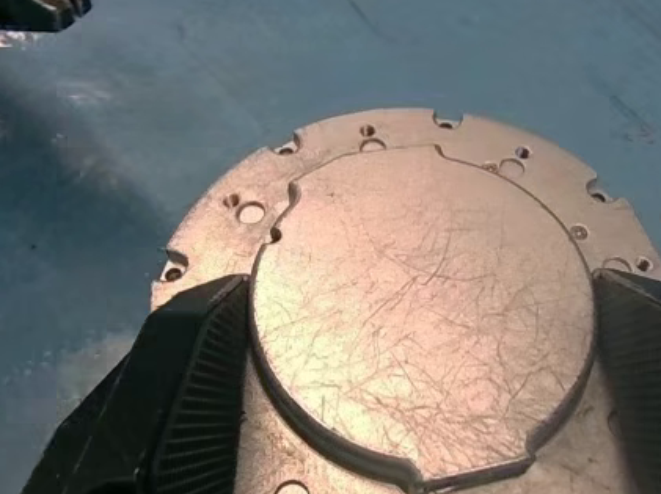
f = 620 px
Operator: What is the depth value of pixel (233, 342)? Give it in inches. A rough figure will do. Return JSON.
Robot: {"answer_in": 4}
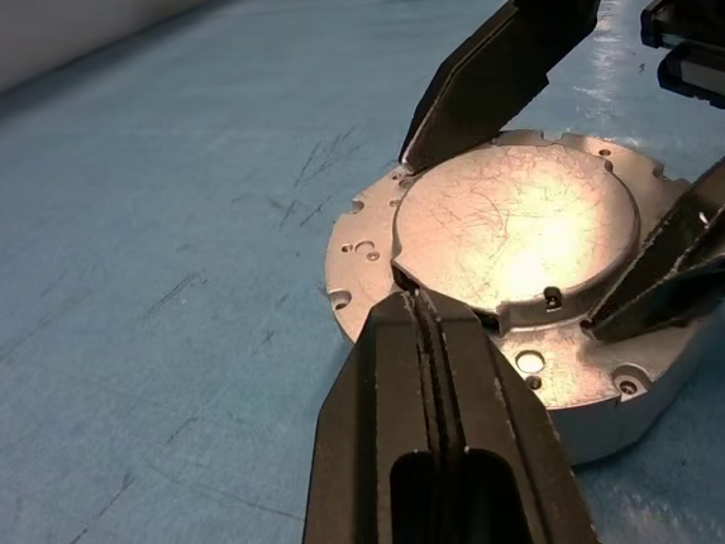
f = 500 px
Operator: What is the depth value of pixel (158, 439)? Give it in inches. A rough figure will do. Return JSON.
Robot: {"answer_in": 6}
